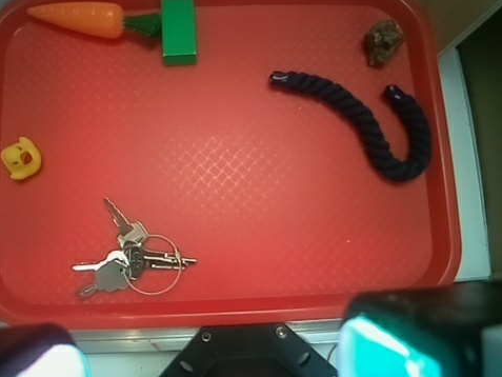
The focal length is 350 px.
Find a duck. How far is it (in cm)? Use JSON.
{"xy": [21, 159], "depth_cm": 28.0}
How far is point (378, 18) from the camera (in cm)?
30.9
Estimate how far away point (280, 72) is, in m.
0.296
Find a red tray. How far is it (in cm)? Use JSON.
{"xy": [214, 305], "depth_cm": 27.8}
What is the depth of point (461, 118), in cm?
30.7
